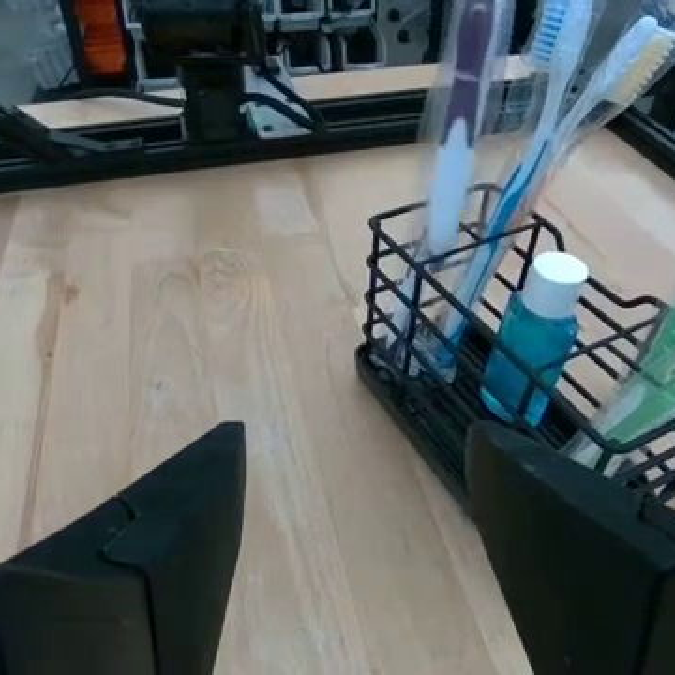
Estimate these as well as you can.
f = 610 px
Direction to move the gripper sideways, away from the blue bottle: left.
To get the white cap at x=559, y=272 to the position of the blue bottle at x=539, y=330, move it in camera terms 0.3 centimetres to the left, 2.4 centimetres down and 1.3 centimetres forward.
